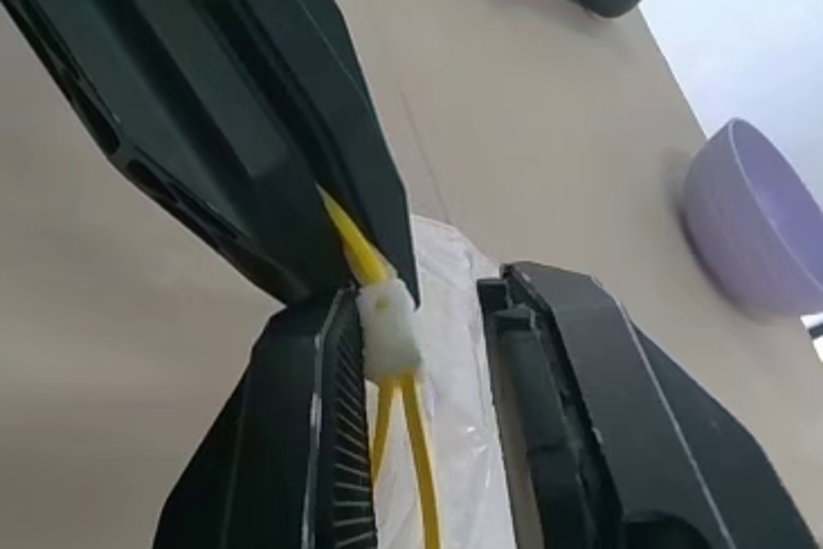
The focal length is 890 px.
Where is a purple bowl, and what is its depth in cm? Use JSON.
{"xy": [767, 246], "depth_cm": 44.8}
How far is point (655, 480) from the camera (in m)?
0.061
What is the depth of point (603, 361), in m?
0.071
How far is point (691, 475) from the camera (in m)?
0.062
